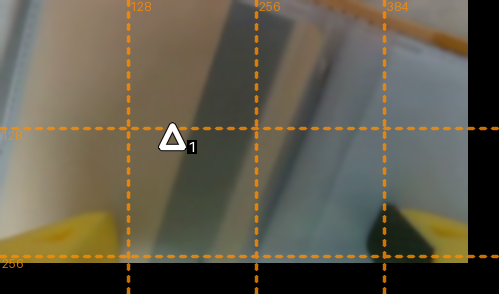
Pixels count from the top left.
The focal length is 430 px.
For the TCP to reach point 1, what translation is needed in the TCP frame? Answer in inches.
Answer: 0.7 to the left; 0.7 up; 0.4 forward
